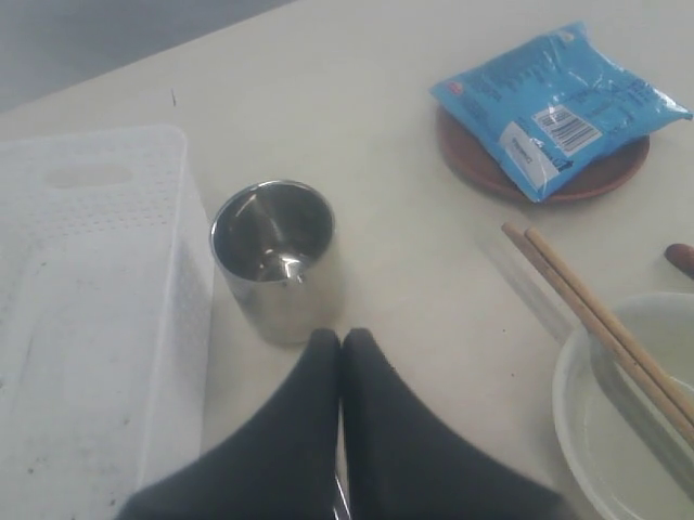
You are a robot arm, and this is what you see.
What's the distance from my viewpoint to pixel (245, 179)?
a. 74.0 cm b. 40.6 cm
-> b
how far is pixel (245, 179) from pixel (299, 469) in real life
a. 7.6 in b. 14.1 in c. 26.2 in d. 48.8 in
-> b
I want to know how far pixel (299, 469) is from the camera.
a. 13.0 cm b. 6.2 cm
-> b
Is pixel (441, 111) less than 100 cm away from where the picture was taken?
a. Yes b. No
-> a
